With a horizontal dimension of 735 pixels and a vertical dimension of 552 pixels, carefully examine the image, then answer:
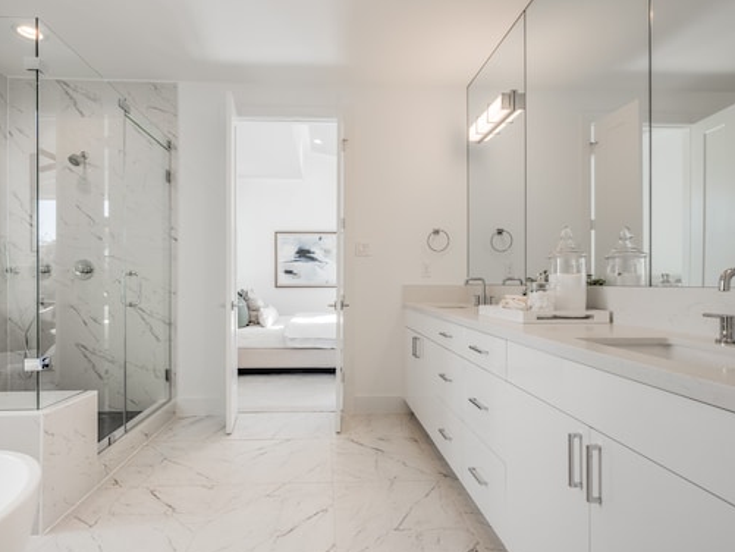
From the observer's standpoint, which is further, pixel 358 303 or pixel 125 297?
pixel 358 303

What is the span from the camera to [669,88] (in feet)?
5.16

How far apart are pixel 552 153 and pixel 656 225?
0.90 m

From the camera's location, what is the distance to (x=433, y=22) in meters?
2.59

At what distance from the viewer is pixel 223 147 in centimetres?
326

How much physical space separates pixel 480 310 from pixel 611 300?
1.88 ft

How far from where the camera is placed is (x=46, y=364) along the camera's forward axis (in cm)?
189

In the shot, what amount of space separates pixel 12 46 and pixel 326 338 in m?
3.26

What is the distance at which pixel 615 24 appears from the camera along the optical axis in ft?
6.11

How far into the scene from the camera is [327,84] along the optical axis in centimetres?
330

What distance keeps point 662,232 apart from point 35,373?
2514 millimetres

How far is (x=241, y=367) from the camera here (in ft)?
14.5

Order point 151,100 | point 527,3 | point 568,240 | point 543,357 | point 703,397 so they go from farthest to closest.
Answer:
point 151,100, point 527,3, point 568,240, point 543,357, point 703,397

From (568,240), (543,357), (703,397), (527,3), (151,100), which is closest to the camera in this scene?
(703,397)

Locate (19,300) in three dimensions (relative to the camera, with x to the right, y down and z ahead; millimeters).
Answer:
(-1691, 119, 2027)

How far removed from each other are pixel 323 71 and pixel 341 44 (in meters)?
0.36

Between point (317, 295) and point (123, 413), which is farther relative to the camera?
point (317, 295)

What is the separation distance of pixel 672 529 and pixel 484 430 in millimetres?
892

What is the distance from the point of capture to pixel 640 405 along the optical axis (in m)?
0.86

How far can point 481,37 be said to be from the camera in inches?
108

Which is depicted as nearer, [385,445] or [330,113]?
[385,445]

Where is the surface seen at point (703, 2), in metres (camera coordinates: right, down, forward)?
(1.02, -0.83, 1.44)

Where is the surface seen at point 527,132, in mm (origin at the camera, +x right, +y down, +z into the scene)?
(900, -810, 2606)
